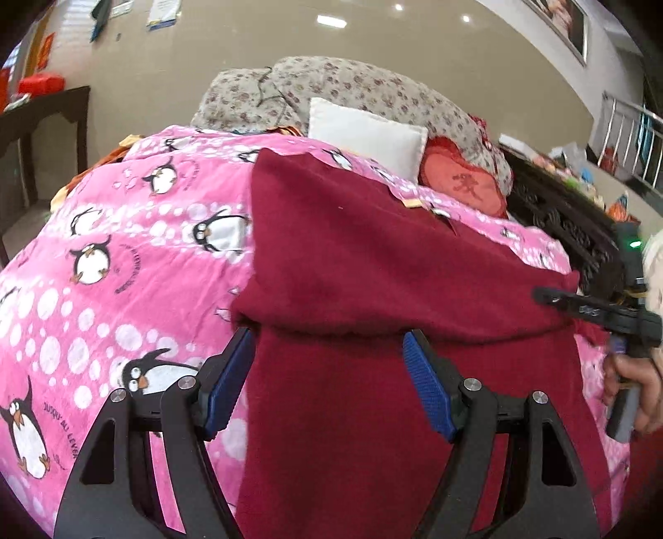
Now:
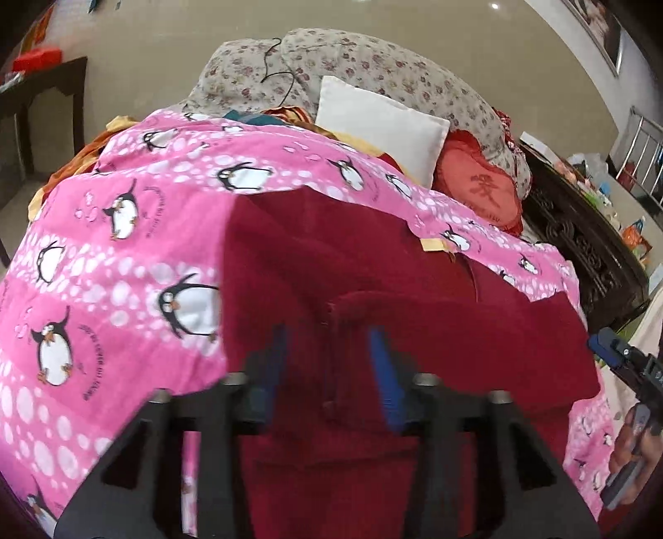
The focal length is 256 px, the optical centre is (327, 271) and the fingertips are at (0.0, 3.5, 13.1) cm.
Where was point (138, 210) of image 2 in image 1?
[177, 173]
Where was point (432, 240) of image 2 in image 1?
[413, 200]
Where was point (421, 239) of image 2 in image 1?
[403, 200]
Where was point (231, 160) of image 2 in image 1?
[247, 148]
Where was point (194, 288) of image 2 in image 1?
[225, 218]
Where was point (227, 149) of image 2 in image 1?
[242, 141]
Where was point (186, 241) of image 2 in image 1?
[219, 188]
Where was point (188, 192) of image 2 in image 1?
[218, 162]
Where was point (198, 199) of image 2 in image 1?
[226, 166]
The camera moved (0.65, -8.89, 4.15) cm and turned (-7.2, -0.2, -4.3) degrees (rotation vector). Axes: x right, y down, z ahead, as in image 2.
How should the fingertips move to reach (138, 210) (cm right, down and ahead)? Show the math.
Match in image 1: (177, 173)
Lens distortion: too large to triangulate
Estimated depth ≈ 16.1 cm
Right of the camera ≈ -15.3 cm
Down from the camera ≈ -4.9 cm
From the fingertips = (right, down, depth) - fingertips = (-15.3, -4.9, 16.1) - (0.0, 3.5, 13.1) = (-15.3, -8.4, 3.0) cm
Between the fingers? no
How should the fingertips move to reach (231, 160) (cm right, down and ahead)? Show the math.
Match in image 1: (247, 148)
Lens distortion: too large to triangulate
Estimated depth ≈ 22.4 cm
Right of the camera ≈ -9.5 cm
Down from the camera ≈ -11.0 cm
From the fingertips = (right, down, depth) - fingertips = (-9.5, -11.0, 22.4) - (0.0, 3.5, 13.1) = (-9.5, -14.5, 9.3) cm
Between the fingers? no
